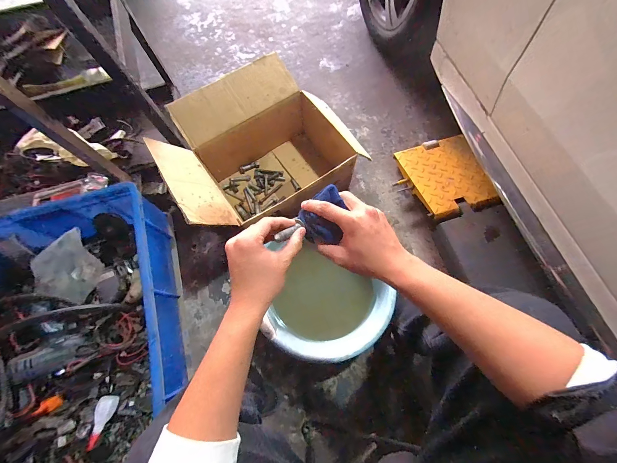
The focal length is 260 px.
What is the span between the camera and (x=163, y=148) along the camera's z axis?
69.3cm

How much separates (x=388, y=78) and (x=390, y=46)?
0.378 feet

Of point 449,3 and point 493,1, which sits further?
point 449,3

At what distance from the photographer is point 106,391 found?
56.1 centimetres

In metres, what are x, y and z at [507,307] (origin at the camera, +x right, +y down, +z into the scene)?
(0.229, 0.088, 0.303)

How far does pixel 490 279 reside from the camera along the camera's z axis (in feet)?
2.570

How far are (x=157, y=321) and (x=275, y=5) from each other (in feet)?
5.118

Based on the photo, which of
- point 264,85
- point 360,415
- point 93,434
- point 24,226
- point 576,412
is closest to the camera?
point 576,412

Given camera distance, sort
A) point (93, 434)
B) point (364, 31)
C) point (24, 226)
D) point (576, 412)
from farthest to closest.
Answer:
point (364, 31)
point (24, 226)
point (93, 434)
point (576, 412)

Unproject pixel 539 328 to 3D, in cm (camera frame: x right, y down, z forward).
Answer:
(25.4, 10.7, 28.9)

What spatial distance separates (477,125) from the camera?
802 millimetres

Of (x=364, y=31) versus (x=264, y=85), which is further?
(x=364, y=31)

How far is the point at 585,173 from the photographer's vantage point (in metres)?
0.552

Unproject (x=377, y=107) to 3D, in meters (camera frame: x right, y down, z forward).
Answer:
(0.294, -0.528, 1.121)

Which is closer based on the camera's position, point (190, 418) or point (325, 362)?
point (190, 418)

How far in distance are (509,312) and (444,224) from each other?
1.944ft

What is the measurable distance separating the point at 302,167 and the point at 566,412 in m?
0.905

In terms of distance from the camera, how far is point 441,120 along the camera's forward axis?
1.061 m

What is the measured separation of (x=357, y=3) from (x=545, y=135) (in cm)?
114.7

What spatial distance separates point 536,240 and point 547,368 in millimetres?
595

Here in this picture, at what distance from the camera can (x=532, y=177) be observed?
0.679m

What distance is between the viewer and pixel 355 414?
746 millimetres

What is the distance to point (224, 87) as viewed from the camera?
82.6cm
